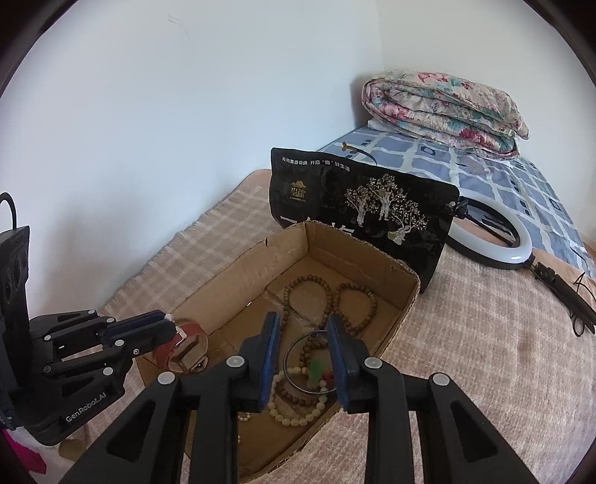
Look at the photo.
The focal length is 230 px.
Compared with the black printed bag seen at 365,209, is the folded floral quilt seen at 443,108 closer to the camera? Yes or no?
no
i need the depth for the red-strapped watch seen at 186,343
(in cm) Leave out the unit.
19.5
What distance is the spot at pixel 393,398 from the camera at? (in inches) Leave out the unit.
2.0
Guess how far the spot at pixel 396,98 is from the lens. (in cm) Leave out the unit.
70.6
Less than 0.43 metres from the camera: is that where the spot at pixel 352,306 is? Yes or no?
yes
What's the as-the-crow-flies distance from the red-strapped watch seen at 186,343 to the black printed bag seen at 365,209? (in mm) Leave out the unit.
238
